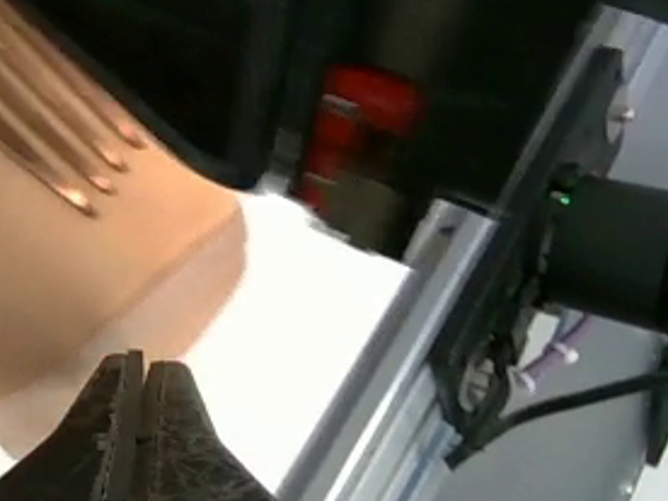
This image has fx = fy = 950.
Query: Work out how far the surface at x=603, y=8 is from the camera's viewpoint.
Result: About 0.069m.
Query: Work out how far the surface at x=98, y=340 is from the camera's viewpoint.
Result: About 0.165m.
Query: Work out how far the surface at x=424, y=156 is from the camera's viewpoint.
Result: About 0.084m.
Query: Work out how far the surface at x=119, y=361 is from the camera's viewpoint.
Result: About 0.134m.
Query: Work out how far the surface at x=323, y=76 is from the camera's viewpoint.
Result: About 0.088m.
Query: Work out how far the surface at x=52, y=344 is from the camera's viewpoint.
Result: About 0.160m.
